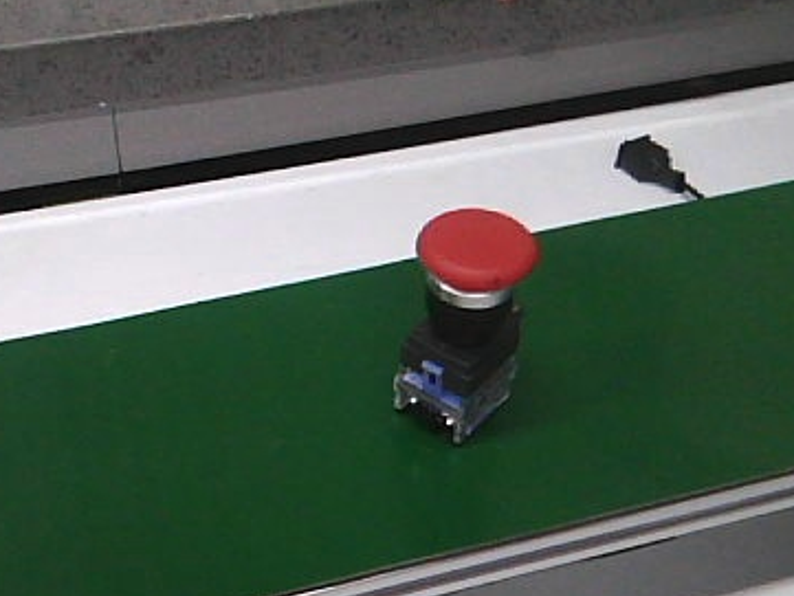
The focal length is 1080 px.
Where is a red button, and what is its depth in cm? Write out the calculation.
Location: (478, 249)
Edge pixels: (418, 250), (537, 250)
Size in pixels = 537 − 418 = 119 px
True size ≈ 3.6 cm
Depth = focal length × true size ÷ size in pixels = 1080 × 3.6 ÷ 119 = 32.7 cm
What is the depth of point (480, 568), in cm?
36.7
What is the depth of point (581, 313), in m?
0.440
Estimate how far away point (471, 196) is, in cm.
61.9
